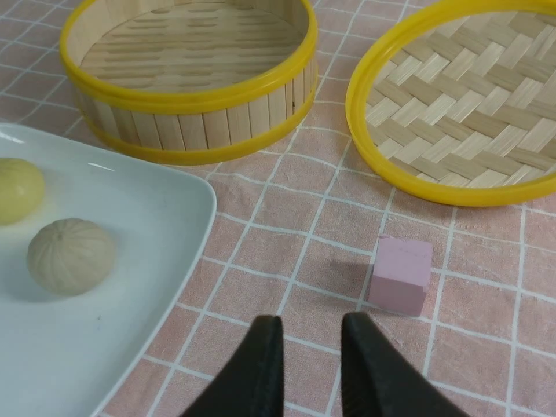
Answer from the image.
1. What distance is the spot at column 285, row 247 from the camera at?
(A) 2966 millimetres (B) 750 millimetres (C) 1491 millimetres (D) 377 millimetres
(D)
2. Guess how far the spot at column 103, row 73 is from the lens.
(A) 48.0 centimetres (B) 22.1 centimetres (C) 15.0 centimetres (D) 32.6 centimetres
(A)
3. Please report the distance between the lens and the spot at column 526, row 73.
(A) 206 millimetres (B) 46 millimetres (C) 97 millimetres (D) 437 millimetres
(D)
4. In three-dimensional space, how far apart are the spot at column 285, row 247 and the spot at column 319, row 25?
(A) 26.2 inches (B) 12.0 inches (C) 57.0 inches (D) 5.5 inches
(B)
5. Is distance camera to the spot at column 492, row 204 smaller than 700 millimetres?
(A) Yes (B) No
(A)
